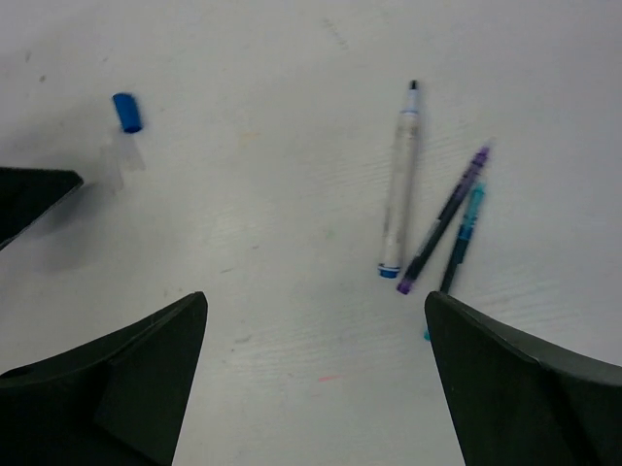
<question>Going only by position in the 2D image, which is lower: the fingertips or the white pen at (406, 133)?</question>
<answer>the fingertips</answer>
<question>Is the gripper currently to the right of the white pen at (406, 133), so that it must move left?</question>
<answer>nope</answer>
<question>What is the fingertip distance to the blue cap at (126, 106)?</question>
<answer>269 mm</answer>
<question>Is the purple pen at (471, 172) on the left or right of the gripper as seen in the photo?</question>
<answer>right</answer>
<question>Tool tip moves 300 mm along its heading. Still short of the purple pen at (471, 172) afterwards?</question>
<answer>nope</answer>
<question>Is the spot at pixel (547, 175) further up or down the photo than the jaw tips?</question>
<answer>up</answer>
